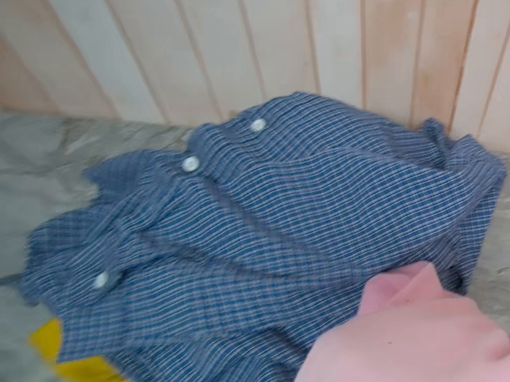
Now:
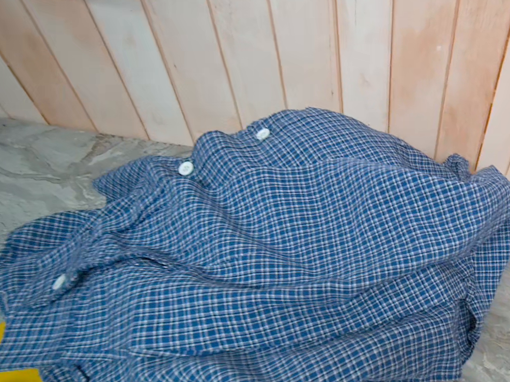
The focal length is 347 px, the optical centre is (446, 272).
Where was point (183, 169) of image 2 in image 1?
[188, 164]
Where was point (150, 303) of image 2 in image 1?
[201, 296]
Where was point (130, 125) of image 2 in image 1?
[97, 106]
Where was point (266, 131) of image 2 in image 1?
[262, 122]
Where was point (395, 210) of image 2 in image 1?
[394, 199]
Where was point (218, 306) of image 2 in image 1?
[261, 295]
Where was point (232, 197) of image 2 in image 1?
[243, 192]
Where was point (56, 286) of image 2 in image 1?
[98, 285]
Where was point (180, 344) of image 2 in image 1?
[234, 326]
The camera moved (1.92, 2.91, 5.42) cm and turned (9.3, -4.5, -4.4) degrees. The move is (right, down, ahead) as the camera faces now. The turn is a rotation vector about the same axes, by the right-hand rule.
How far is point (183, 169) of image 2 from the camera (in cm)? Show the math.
Same point in image 1: (188, 164)
Lens distortion: small, but non-square pixels can throw off triangulation
Estimated depth ≈ 30.2 cm
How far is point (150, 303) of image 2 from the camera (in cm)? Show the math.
Same point in image 1: (201, 296)
Lens distortion: small
Without the rotation = (201, 296) rotated by (-9.3, 4.5, 4.4) degrees = (232, 333)
Disparity in x = 232 - 150 = 82 px
Pixels from centre = 232 - 446 = -214 px
Depth = (focal length * move right - pixels from centre * move ahead) / disparity = (347 * 1.92 - (-214) * 5.42) / 82 = (666.24 - (-1159.88)) / 82 = 1826.12 / 82 = 22.3 cm
